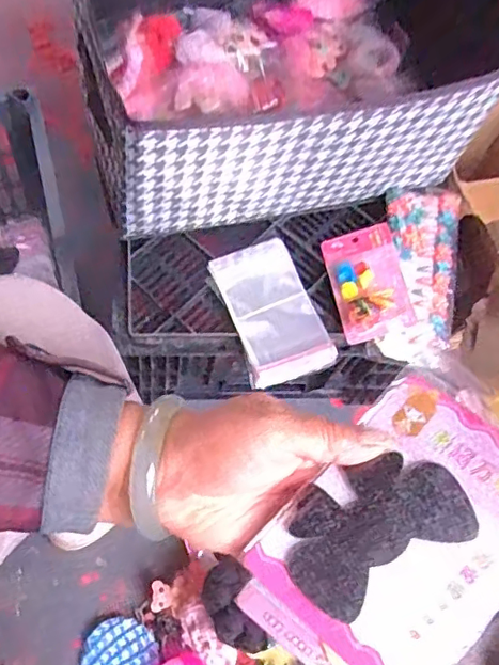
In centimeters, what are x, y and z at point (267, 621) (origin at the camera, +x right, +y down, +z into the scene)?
(1.0, 14.3, 27.7)

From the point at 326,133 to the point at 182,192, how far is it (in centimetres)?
15.3

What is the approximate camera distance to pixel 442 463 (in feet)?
0.925

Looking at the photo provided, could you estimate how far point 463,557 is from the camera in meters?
0.262

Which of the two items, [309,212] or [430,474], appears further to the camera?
[309,212]

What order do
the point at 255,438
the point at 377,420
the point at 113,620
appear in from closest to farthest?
the point at 255,438, the point at 377,420, the point at 113,620

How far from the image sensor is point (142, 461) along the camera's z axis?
288 mm

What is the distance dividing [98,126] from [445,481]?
57.5 centimetres

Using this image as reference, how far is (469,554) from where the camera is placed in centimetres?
26.3

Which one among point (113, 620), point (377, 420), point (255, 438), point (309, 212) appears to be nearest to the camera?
point (255, 438)

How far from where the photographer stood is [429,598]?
25.8 cm

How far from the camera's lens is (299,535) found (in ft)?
0.915

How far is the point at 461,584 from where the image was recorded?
259 mm

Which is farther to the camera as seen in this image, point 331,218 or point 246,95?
point 331,218

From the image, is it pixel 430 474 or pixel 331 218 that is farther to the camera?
pixel 331 218

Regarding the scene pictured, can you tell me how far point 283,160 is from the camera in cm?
66.0

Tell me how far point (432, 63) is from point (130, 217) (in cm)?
49.4

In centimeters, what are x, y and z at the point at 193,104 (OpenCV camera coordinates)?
(-6.7, -24.9, 72.7)

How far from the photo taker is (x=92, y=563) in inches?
28.76

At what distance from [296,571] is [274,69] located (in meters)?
0.676

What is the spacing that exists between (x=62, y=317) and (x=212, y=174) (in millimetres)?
278

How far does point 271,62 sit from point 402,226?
25.8 cm

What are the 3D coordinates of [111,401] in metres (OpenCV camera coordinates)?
(-0.068, 0.035, 0.288)
